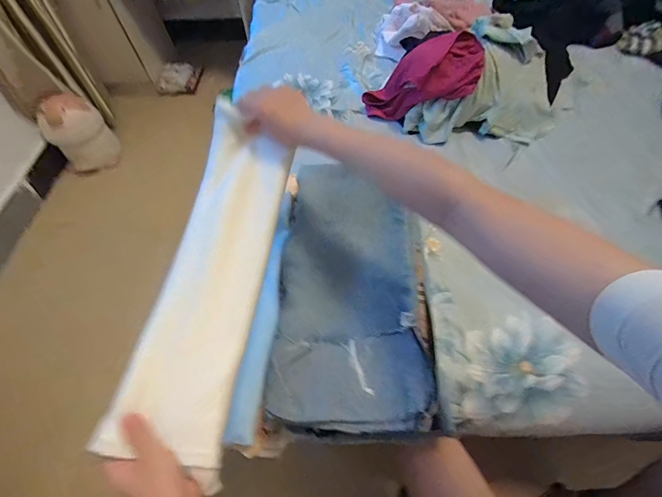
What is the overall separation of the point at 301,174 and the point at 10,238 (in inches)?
57.66

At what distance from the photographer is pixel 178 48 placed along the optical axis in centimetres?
169.4

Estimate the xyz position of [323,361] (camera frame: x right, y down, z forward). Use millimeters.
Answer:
(-10, 156, 445)

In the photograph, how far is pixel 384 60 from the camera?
3.414 feet

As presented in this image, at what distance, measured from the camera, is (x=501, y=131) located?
0.830m

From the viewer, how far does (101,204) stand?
3.905ft

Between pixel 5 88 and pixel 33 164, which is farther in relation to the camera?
pixel 33 164

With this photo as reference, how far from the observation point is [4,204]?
1.308 m

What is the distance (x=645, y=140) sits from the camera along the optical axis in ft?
2.598

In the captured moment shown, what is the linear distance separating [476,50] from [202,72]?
1.575 m

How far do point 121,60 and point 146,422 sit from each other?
187.8 cm

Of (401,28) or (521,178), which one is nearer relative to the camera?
(521,178)

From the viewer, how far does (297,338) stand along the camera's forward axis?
1.515 feet

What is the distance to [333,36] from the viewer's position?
1.139 metres

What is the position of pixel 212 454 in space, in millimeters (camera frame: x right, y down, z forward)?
(-127, 220, 344)

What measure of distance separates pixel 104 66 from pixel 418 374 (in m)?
2.035

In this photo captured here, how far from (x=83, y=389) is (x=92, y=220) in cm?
56.8

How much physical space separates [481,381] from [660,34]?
45.57 inches

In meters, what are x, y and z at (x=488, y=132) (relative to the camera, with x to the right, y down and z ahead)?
(0.411, -0.302, 0.837)

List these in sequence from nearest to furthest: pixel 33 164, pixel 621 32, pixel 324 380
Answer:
1. pixel 324 380
2. pixel 621 32
3. pixel 33 164

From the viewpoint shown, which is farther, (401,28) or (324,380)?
(401,28)

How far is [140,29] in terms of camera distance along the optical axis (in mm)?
1574

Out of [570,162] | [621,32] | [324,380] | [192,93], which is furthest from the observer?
[192,93]
